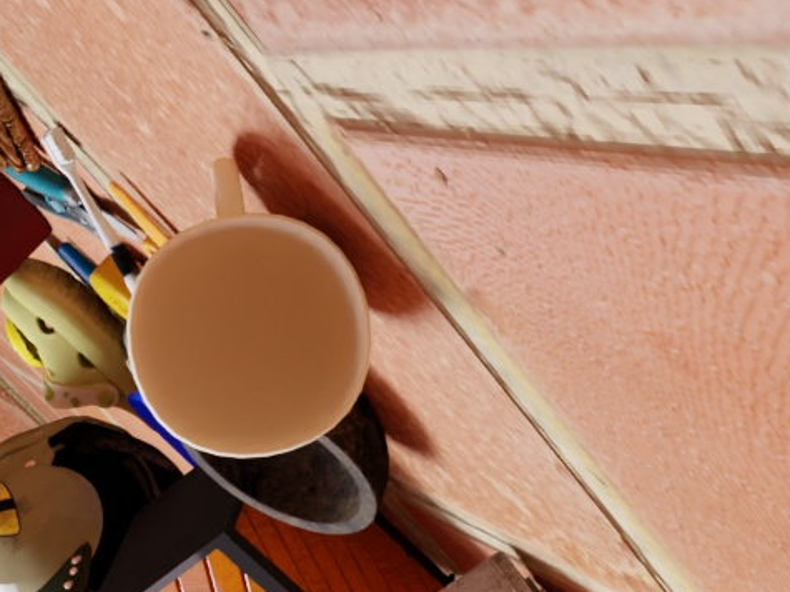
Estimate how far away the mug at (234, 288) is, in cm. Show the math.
Edges: (150, 255), (345, 417)
Real span ≈ 10.5 cm
Span in pixels = sqrt((345 - 150)^2 + (417 - 255)^2) = 254 px
Focal length ≈ 1530 px
Depth = focal length * real span / span in pixels = 1530 * 10.5 / 254 = 63.2 cm
